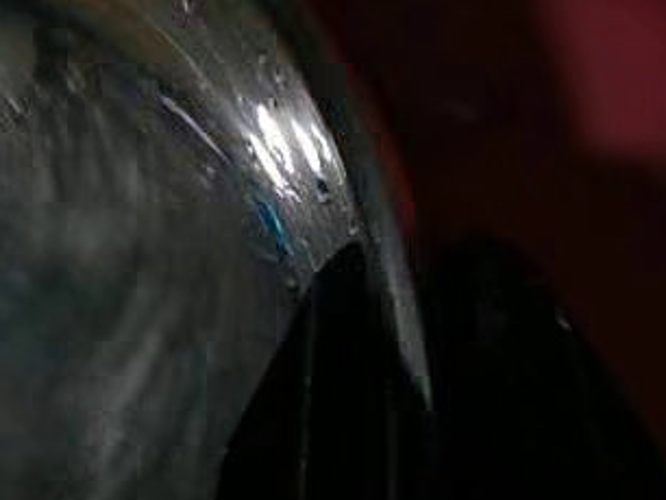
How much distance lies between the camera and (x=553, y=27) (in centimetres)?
13.8

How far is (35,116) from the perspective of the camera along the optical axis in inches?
5.49

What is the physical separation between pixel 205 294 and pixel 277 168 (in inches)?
0.94

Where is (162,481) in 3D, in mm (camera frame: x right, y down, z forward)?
(-25, 33, 130)

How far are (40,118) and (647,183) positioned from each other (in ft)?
0.315

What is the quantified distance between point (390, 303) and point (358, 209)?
0.011m

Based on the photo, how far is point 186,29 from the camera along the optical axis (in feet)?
0.382

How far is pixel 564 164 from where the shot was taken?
13.6cm

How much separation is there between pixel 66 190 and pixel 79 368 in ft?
0.090

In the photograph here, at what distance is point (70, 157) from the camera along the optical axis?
137 millimetres

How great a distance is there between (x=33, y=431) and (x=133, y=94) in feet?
0.179

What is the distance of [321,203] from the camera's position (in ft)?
0.360

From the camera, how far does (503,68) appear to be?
0.467 ft

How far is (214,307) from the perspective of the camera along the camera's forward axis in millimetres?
126

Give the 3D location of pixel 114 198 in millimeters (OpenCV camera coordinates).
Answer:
(-33, -8, 134)

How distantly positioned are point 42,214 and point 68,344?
0.021m

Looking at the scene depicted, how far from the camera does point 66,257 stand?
0.450 ft

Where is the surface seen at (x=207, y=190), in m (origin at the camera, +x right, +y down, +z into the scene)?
(-0.018, -0.009, 0.126)
